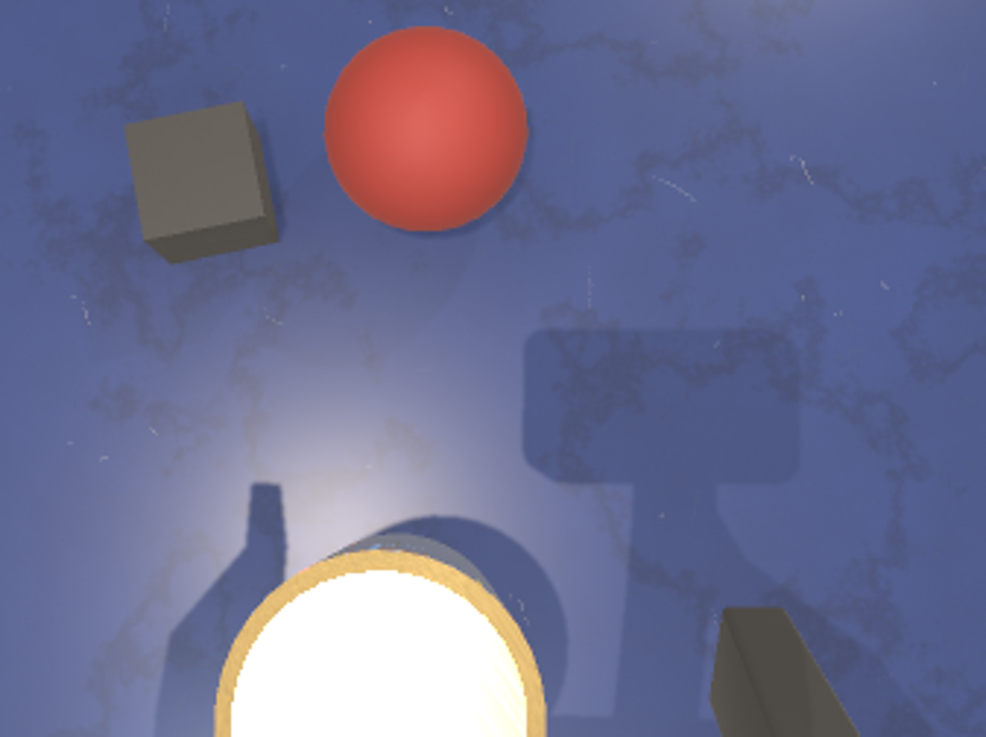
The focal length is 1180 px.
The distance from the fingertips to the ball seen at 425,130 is 20.7 centimetres.
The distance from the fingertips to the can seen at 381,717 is 11.3 centimetres.
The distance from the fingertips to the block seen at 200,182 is 22.9 centimetres.
